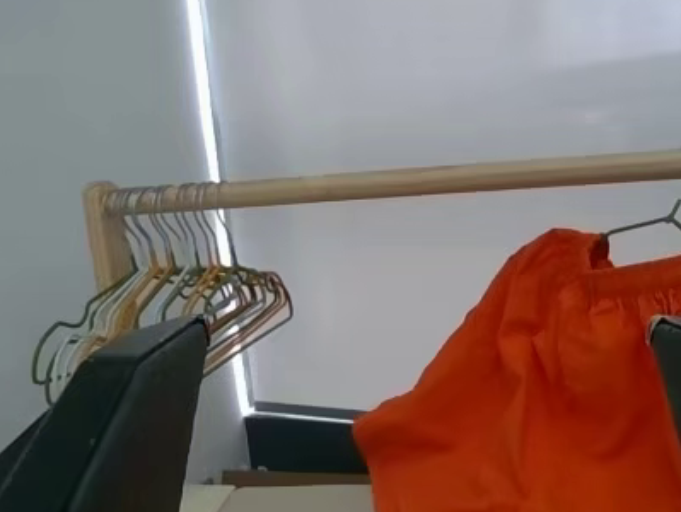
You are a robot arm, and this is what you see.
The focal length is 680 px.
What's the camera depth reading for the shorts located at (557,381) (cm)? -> Around 58.8 centimetres.
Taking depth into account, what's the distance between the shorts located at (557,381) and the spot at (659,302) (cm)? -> That's roughly 11.5 centimetres.
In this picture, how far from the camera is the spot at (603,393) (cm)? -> It's roughly 55.5 centimetres from the lens.
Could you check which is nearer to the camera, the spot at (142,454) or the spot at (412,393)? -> the spot at (142,454)
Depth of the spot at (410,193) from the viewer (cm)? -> I'd estimate 69.2 centimetres.
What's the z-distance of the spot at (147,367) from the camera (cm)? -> It's roughly 8.0 centimetres from the lens.
